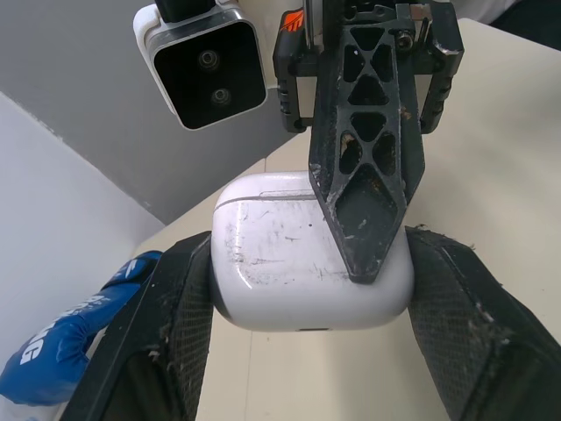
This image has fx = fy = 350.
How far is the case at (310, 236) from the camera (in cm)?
8.9
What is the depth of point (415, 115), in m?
0.091
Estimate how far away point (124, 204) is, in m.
0.819
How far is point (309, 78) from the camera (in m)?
0.119
